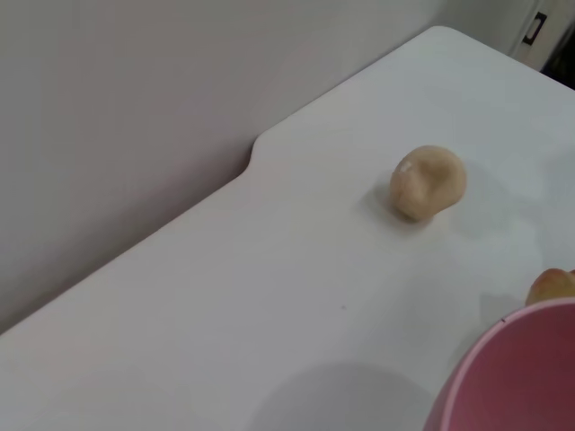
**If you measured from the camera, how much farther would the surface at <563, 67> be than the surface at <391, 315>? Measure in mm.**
1904 mm

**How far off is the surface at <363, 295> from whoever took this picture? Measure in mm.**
391 mm

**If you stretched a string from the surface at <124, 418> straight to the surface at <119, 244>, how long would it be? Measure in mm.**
146 mm

